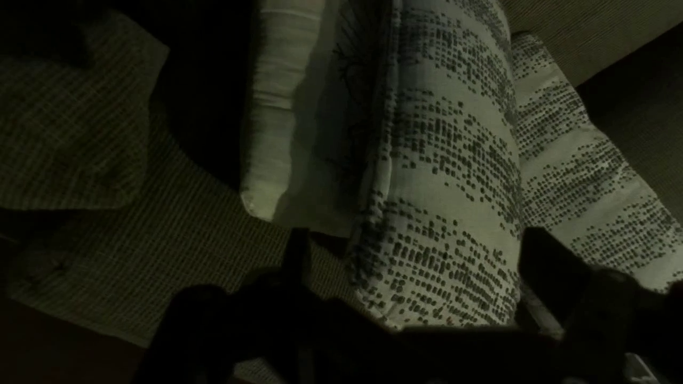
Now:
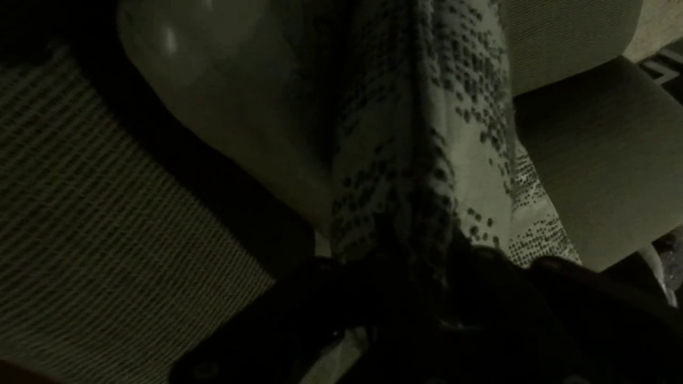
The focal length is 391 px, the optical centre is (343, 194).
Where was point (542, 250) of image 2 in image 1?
[640, 234]
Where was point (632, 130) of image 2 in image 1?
out of view
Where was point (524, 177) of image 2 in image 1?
[605, 164]
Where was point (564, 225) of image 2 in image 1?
[667, 204]
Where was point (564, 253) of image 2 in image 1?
[669, 233]
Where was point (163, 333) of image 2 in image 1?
hidden
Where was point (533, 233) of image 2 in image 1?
[626, 219]
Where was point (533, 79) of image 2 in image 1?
[613, 52]
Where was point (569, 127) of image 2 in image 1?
[663, 95]
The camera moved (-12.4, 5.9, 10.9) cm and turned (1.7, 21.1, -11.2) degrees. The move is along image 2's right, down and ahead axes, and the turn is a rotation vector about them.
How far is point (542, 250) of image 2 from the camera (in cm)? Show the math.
In image 1: (640, 234)
Lens distortion: small
Corrected for the turn = (640, 234) rotated by (-1.7, -21.1, 11.2) degrees = (446, 273)
Shift in x = 446 − 542 = -96 px
Pixels from centre = 446 − 343 = 103 px
Depth = (focal length × move right − pixels from centre × move ahead) ÷ shift = (391 × (-12.4) − 103 × 10.9) ÷ (-96) = (-4848.4 − 1122.7) ÷ (-96) = -5971.1 ÷ (-96) = 62.2 cm
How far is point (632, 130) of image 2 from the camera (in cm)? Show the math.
In image 1: out of view, so can't triangulate
Depth ≈ 71.5 cm
